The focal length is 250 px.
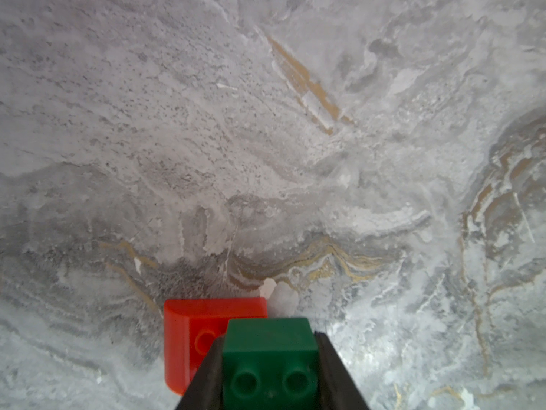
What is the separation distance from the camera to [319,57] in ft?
0.378

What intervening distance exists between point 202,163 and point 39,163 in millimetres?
71

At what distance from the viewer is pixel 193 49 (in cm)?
11.1

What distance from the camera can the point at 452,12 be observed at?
0.119m

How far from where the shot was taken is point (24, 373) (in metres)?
0.112

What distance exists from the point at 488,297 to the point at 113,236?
0.183 m

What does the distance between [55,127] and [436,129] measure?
17.4 cm

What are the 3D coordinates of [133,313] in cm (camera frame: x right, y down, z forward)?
(-6.4, 4.6, 11.4)

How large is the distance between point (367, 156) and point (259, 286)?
0.252ft

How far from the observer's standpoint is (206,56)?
11.2 cm

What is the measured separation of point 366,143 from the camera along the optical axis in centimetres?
11.9

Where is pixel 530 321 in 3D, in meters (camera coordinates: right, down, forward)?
(0.130, 0.055, 0.128)

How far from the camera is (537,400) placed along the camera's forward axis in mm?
130

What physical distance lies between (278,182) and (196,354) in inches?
2.91

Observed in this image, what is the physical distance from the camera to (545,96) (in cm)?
12.4

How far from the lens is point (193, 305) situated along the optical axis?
0.108 metres

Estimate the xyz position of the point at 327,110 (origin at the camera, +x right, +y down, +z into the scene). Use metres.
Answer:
(0.025, -0.041, 0.117)

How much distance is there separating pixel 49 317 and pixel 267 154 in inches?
4.75
